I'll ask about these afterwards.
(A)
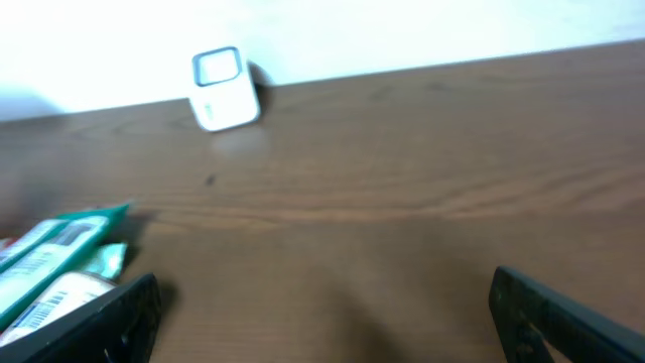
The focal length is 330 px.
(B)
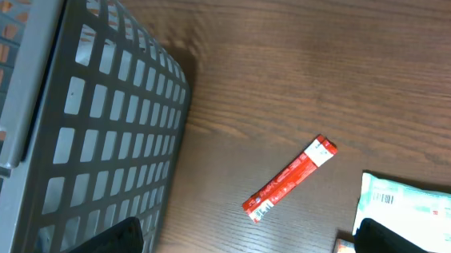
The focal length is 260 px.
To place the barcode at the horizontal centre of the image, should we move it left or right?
left
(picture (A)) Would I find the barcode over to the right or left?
left
